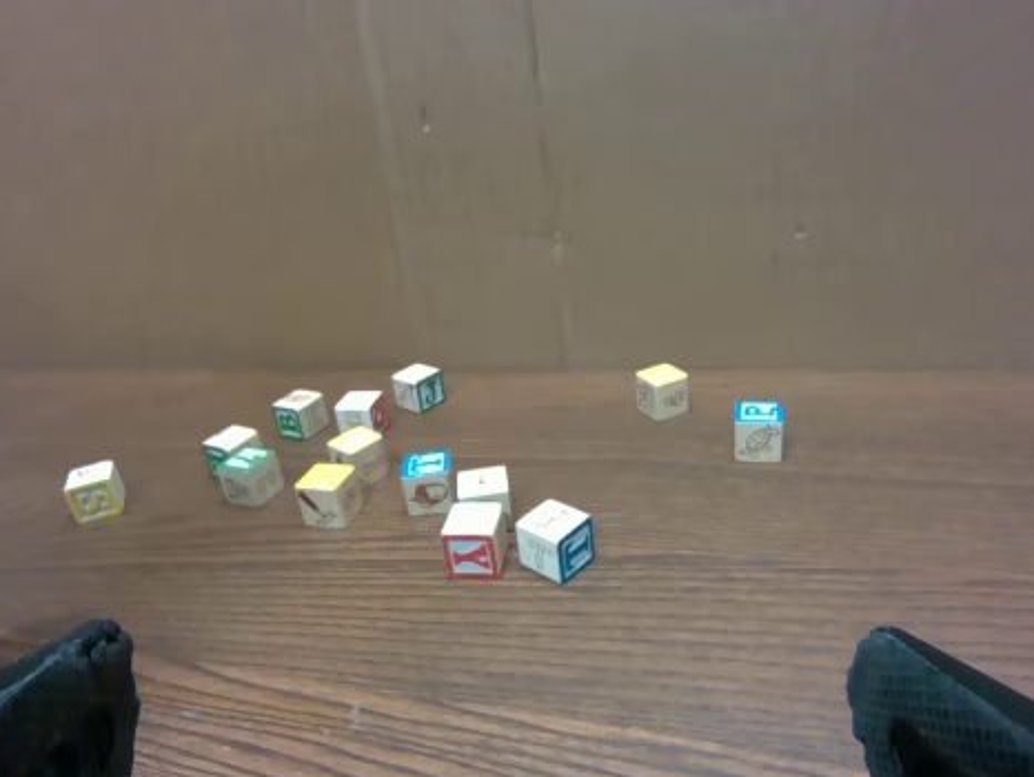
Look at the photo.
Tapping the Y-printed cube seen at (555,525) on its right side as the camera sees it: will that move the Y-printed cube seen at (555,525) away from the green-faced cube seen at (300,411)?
No
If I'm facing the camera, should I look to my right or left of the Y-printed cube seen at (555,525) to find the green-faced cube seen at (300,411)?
Right
